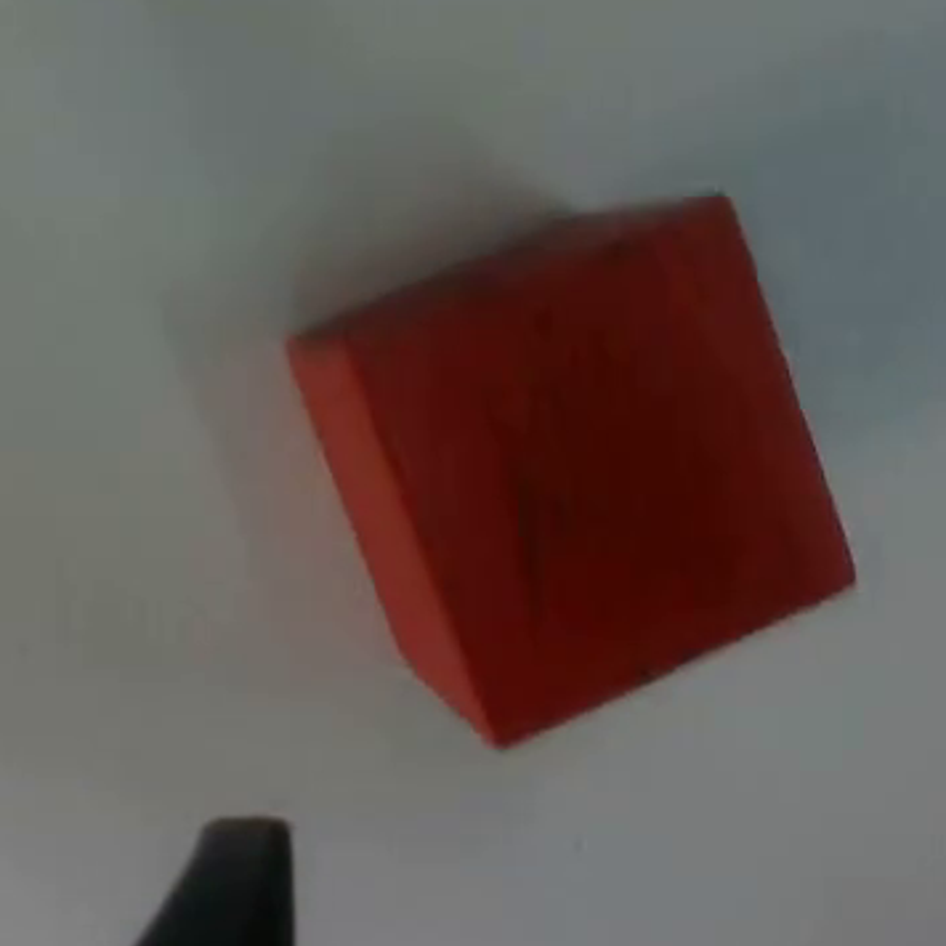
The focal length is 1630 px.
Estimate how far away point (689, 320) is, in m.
0.177
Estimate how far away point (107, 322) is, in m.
0.213
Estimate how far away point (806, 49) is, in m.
0.226
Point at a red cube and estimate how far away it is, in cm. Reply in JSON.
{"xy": [564, 437], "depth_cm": 17.7}
